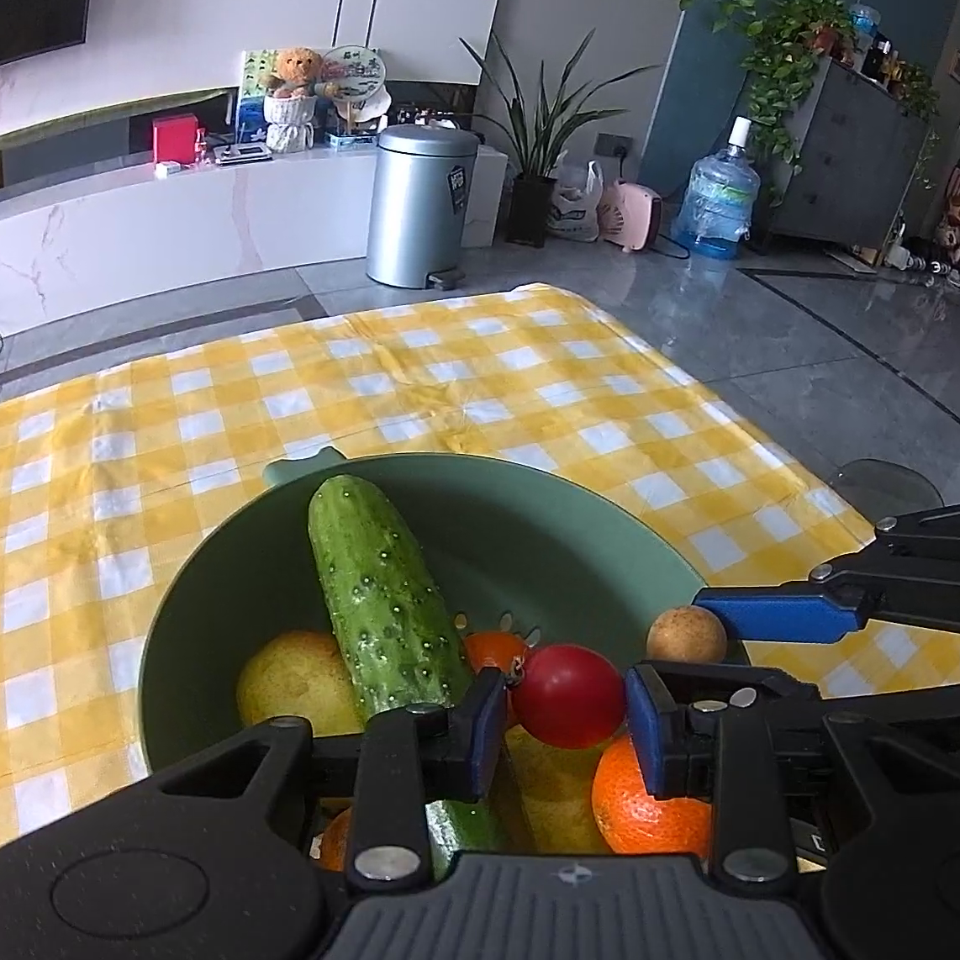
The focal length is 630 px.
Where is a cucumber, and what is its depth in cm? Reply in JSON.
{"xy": [400, 644], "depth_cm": 17.0}
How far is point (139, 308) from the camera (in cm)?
118.9
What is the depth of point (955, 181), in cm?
345.7
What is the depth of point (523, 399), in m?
0.44
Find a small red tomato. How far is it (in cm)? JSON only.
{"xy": [568, 697], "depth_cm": 14.8}
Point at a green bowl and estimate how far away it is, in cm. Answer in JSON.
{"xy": [521, 541], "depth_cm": 26.7}
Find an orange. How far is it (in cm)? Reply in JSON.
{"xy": [634, 822], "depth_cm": 15.0}
